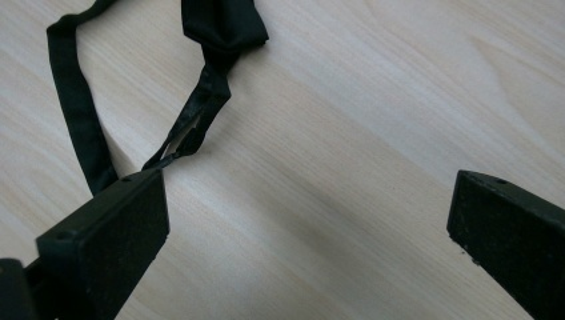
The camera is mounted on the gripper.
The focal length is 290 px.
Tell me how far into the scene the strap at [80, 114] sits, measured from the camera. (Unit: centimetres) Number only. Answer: 16
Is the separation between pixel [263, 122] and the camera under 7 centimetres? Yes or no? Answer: No.
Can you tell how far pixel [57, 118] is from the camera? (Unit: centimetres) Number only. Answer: 16
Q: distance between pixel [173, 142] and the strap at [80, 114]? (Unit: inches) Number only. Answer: 2
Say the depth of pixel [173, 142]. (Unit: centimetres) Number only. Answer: 15
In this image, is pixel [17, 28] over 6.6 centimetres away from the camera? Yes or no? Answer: Yes.
